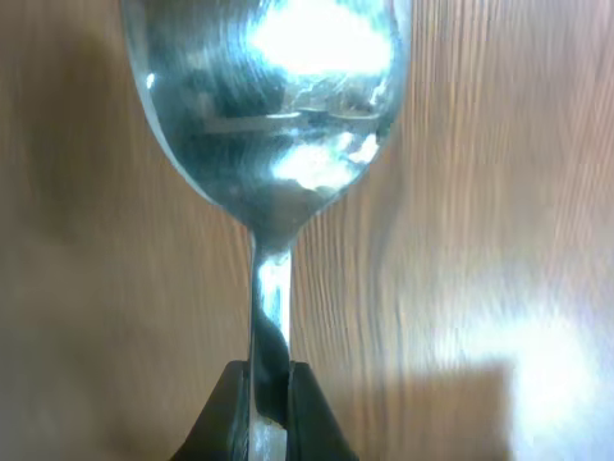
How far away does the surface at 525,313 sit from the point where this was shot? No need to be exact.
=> 214 millimetres.
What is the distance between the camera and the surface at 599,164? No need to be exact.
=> 183 millimetres.
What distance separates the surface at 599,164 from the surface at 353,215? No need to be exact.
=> 104 millimetres.
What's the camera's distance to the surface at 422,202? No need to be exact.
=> 176 millimetres.
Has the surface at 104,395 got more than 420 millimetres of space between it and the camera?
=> No.
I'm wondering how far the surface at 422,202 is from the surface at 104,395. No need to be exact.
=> 174 millimetres.
